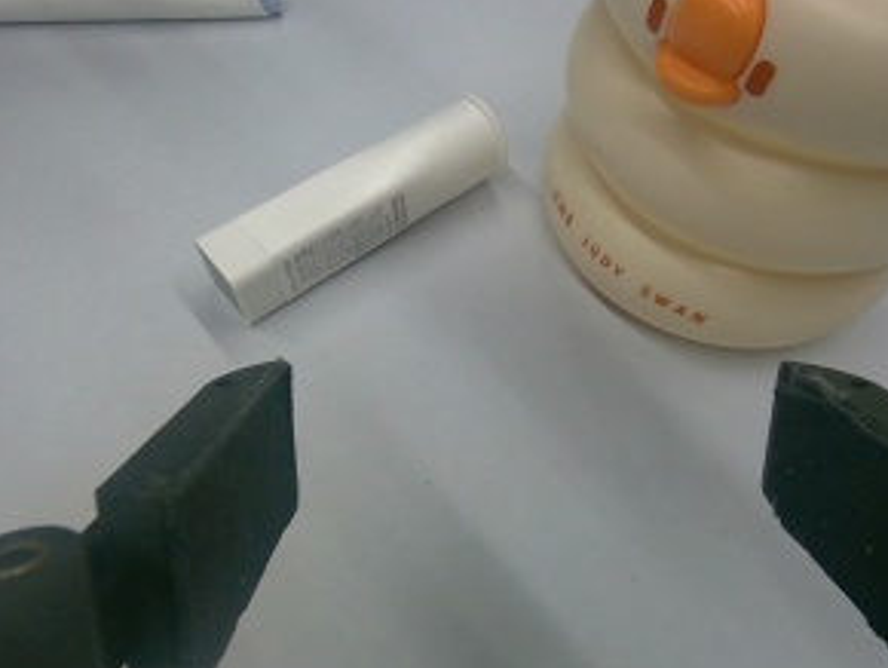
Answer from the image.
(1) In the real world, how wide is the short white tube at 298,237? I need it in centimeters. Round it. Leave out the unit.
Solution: 2
